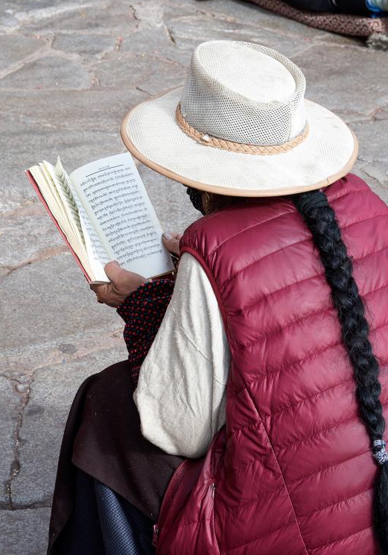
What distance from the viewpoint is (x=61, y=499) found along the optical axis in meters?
1.84

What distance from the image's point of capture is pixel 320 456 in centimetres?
152

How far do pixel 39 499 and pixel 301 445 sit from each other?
992 millimetres

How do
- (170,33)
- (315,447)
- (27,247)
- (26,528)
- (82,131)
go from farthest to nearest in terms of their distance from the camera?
(170,33) > (82,131) > (27,247) > (26,528) > (315,447)

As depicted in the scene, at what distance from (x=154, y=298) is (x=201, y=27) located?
3.89m

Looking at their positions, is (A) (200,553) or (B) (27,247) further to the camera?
(B) (27,247)

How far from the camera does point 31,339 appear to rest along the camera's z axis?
2859 millimetres

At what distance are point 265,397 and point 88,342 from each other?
4.65 feet

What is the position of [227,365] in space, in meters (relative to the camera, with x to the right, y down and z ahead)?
(0.06, 0.15, 1.56)

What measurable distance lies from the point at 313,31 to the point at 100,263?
3.91 m

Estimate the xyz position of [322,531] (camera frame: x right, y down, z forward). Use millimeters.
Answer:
(221, 437, 1540)

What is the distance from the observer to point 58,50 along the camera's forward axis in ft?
16.3

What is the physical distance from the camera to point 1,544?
7.06 feet

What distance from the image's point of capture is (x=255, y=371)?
151 centimetres

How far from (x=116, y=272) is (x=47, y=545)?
0.73 m

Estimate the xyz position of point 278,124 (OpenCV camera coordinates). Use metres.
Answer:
(0.16, -0.28, 1.63)

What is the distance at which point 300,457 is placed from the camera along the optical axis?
152 cm

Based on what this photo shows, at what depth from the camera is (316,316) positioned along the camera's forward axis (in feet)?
5.02

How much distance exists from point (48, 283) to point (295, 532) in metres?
1.77

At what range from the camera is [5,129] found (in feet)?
13.4

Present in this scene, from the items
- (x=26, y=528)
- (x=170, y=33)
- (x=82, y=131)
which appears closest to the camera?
(x=26, y=528)

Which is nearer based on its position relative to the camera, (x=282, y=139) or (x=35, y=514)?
(x=282, y=139)

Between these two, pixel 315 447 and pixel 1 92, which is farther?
pixel 1 92
